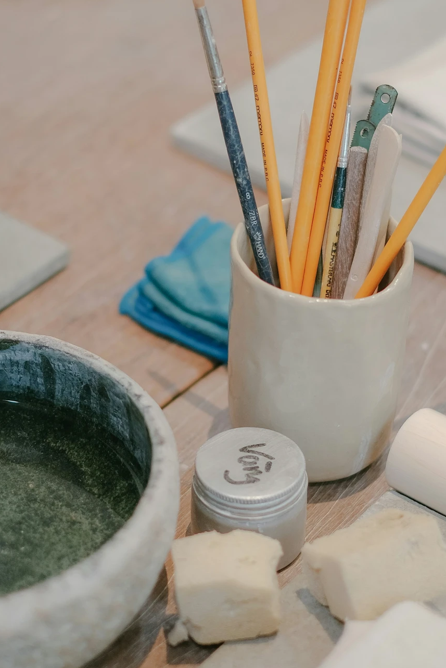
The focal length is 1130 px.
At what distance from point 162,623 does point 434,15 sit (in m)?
0.75

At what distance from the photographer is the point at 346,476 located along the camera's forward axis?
629 mm

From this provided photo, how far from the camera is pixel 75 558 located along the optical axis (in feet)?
1.69

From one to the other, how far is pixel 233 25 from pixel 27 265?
1.33ft

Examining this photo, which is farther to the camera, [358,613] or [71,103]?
[71,103]

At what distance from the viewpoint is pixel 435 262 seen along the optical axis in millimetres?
810

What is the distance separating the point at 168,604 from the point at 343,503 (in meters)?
0.12

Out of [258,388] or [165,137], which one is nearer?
[258,388]

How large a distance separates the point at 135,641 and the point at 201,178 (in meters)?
0.45

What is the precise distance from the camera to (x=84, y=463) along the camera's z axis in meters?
0.56

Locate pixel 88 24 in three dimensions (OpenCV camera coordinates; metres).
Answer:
(-0.13, -0.30, 1.08)

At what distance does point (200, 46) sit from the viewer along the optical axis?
1.05 metres

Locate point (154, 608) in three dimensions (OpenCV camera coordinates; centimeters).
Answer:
(-3, 13, 56)

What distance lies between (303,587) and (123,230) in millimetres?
370

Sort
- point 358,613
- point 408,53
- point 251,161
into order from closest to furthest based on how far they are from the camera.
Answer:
point 358,613
point 251,161
point 408,53

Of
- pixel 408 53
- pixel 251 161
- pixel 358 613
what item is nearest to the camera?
pixel 358 613

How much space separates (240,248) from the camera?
0.60 m

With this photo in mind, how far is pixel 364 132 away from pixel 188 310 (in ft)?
0.69

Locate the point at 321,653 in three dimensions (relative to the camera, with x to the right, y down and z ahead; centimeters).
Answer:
(5, 15, 52)

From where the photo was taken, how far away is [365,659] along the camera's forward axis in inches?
18.5

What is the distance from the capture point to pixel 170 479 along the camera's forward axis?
0.50 metres

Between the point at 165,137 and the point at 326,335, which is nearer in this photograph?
the point at 326,335

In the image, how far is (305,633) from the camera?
0.53 m
